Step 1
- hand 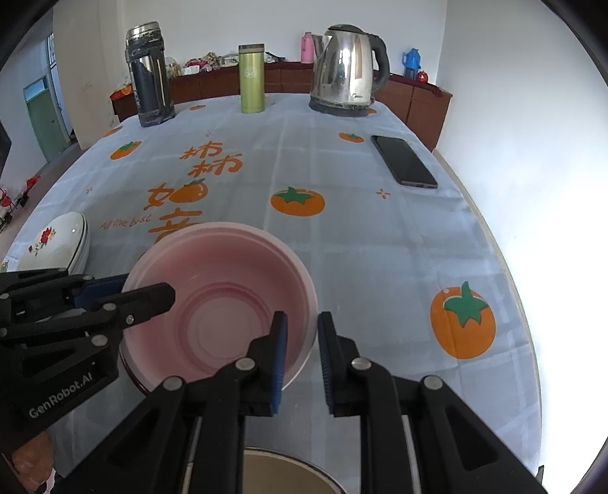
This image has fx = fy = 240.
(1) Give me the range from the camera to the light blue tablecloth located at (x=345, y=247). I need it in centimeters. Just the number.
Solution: 23.4
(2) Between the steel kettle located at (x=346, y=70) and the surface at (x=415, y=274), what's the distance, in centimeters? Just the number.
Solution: 49.8
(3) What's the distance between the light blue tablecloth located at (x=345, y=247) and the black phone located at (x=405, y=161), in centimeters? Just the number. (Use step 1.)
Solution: 22.8
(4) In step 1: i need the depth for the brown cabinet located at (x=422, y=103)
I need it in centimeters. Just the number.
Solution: 176.2
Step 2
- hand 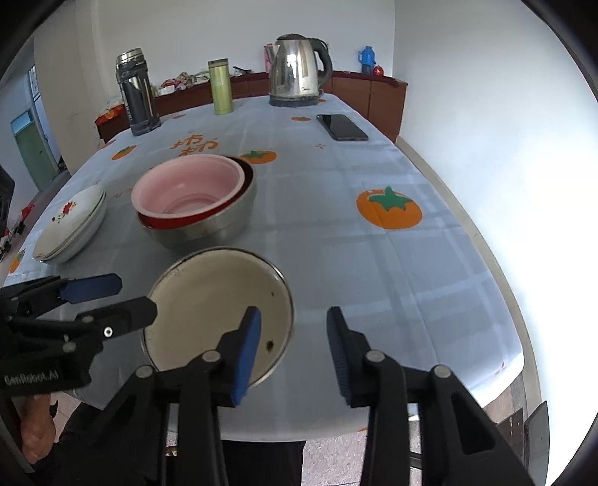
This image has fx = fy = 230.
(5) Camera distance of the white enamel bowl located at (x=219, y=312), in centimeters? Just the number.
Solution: 17.0
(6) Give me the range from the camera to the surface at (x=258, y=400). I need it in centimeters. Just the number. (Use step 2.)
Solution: 13.7
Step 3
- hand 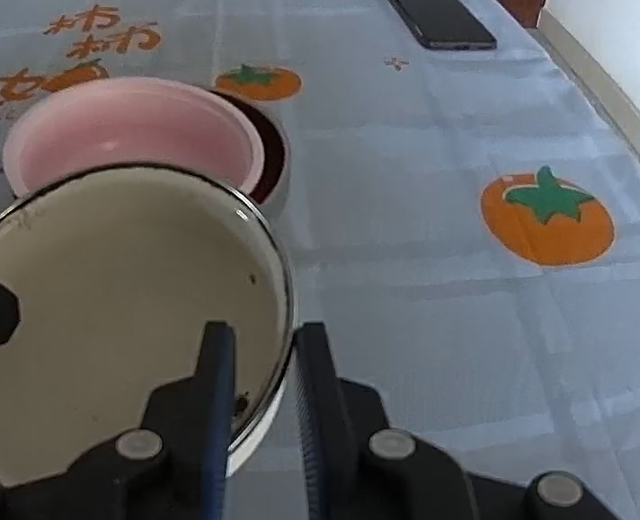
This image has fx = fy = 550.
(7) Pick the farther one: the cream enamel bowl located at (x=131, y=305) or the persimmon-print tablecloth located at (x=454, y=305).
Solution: persimmon-print tablecloth
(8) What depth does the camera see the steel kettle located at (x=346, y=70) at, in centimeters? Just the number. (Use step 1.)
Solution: 44.1
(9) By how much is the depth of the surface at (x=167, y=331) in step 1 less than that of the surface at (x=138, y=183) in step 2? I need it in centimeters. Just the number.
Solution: 5.8
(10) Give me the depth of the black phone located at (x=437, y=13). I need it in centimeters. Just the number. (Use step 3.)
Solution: 48.5
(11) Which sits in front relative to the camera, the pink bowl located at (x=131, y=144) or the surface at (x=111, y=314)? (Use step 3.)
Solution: surface at (x=111, y=314)
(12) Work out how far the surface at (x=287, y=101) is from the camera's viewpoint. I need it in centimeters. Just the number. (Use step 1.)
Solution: 58.6
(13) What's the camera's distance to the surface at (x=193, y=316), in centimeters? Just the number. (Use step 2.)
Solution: 16.3
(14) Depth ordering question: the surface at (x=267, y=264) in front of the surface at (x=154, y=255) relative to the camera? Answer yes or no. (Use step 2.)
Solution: Yes.
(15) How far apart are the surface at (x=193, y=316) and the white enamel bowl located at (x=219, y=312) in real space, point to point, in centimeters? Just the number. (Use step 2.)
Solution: 2.1
